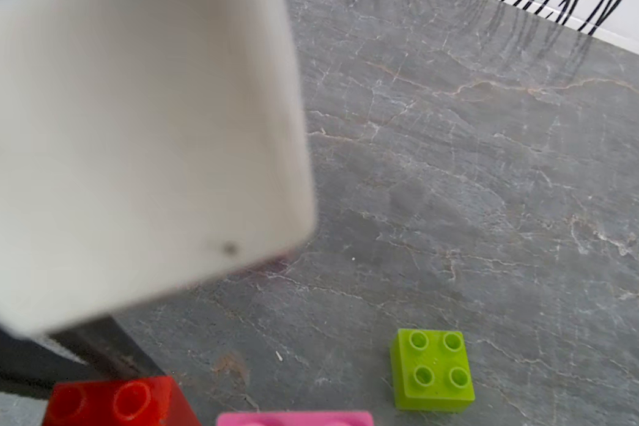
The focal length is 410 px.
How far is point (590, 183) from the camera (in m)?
0.28
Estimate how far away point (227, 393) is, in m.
0.20
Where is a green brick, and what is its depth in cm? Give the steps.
Position in the image: (428, 355)
Opposite edges: (392, 370), (469, 370)
Size in pixels = 469 - 392 = 77 px
Physical size ≈ 3.4 cm
Distance from the camera = focal length · physical size / size in pixels = 410 · 3.4 / 77 = 18.1 cm
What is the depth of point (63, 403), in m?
0.10
